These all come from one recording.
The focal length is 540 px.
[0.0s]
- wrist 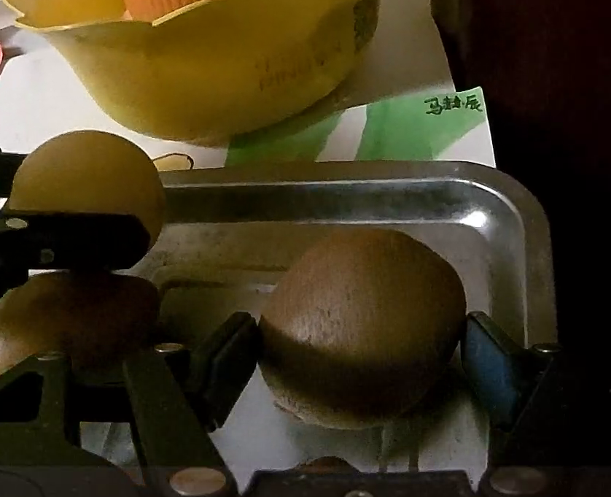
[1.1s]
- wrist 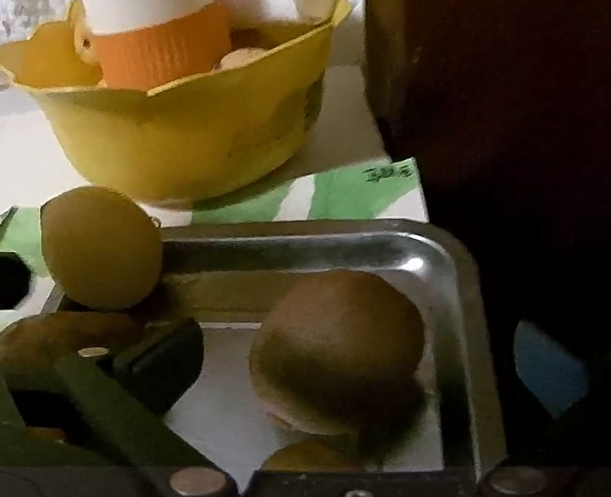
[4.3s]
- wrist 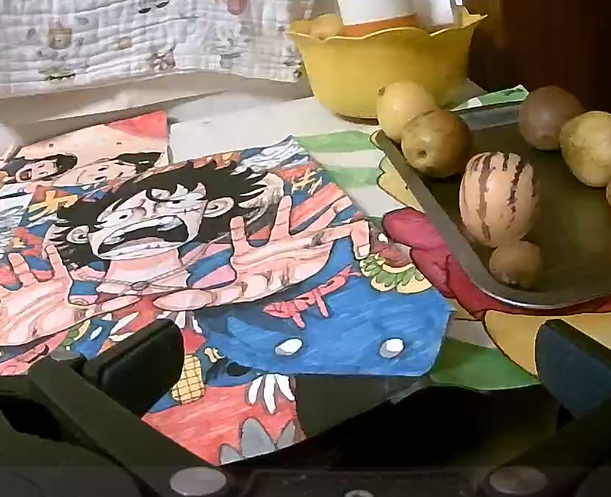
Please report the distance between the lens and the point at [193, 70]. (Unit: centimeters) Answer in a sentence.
I'd estimate 60.1cm.
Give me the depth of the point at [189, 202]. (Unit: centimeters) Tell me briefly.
42.1cm from the camera.
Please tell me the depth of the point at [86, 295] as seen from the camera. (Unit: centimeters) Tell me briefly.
31.2cm, roughly.
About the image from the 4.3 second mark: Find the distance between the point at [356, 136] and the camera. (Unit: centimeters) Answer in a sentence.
The camera is 52.0cm from the point at [356, 136].
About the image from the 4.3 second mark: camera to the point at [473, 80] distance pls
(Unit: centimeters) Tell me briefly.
62.0cm or so.
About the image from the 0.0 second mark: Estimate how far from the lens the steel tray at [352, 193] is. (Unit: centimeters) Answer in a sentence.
I'd say 21.7cm.
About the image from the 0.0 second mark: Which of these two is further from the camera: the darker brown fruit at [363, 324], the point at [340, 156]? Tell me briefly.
The point at [340, 156].
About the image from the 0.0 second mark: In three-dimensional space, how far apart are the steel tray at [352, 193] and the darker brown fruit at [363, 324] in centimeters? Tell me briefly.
9.9cm
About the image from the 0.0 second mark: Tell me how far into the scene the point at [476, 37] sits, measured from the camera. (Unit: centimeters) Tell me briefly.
24.5cm.
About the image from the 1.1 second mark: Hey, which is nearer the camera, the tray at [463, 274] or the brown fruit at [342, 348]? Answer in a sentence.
The brown fruit is nearer the lens.
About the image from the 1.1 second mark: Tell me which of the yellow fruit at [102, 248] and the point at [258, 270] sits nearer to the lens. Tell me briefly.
The yellow fruit at [102, 248].
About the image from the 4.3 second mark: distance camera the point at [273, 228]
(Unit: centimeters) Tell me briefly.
Close to 36.2cm.
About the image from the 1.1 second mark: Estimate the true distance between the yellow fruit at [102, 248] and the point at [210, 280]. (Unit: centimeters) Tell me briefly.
About 6.0cm, straight-line.
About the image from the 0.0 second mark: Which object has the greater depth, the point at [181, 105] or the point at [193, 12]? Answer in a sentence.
The point at [181, 105] is deeper.
